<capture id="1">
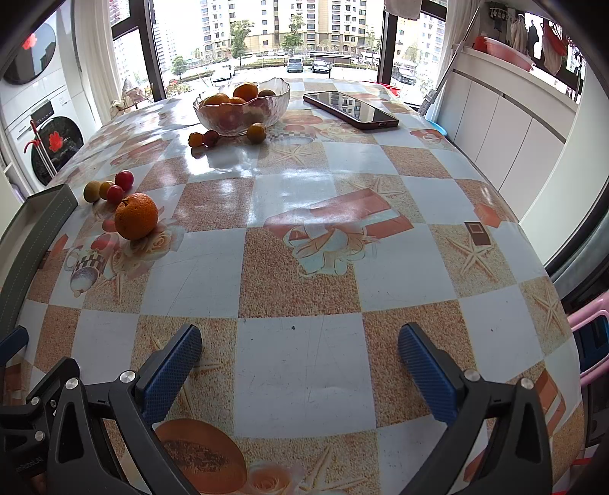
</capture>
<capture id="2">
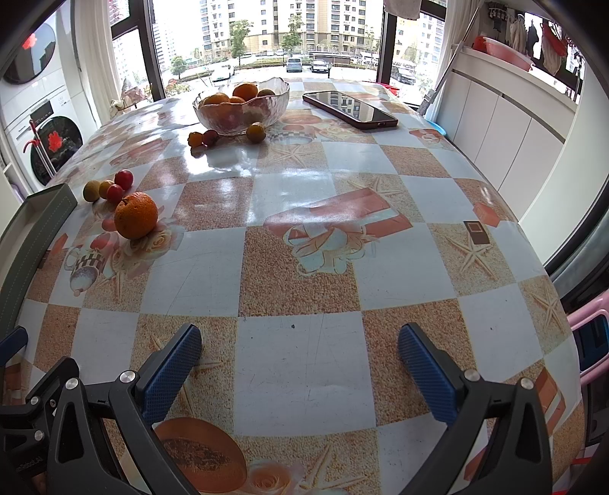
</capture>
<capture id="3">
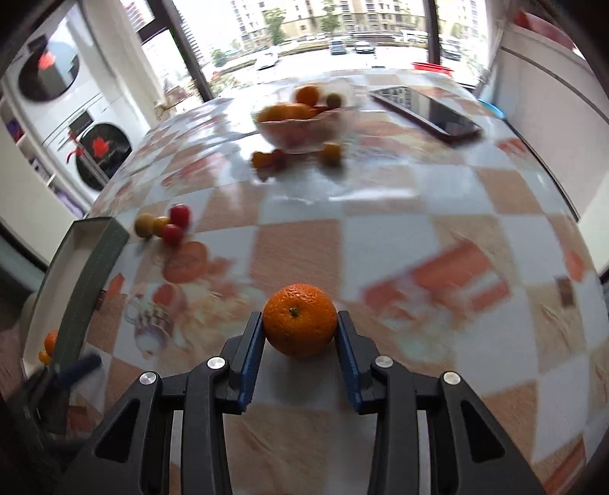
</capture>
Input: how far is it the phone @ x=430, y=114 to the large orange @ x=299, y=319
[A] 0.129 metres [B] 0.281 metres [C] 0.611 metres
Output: [B] 0.281 metres
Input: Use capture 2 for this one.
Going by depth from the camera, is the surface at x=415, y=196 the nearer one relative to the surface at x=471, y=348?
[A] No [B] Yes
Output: [A] No
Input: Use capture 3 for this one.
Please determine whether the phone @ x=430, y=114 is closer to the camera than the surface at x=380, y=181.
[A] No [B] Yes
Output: [A] No
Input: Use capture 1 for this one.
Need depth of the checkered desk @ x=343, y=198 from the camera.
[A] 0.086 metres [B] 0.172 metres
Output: [B] 0.172 metres
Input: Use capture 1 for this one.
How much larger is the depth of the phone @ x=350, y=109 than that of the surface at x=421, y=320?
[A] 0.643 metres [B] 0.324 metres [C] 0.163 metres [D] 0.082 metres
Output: [C] 0.163 metres
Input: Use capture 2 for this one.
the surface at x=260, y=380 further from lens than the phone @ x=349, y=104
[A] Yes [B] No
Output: [B] No
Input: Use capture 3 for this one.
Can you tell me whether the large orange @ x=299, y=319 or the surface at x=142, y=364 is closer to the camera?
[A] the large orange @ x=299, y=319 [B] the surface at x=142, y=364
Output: [A] the large orange @ x=299, y=319
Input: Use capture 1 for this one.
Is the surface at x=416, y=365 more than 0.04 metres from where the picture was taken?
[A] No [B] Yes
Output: [B] Yes
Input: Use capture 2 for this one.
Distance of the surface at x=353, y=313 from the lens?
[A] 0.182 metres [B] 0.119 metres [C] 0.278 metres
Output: [B] 0.119 metres
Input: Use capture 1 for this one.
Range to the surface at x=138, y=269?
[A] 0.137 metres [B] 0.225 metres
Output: [A] 0.137 metres
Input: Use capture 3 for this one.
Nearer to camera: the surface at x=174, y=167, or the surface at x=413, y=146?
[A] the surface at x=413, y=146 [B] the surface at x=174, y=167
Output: [A] the surface at x=413, y=146
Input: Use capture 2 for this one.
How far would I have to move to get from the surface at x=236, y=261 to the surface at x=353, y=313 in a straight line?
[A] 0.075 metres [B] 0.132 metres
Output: [A] 0.075 metres
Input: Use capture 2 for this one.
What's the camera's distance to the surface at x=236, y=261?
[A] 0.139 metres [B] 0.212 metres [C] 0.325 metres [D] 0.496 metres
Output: [A] 0.139 metres
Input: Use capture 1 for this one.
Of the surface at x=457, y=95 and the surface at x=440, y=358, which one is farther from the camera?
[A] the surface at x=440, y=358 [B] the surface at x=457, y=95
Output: [B] the surface at x=457, y=95
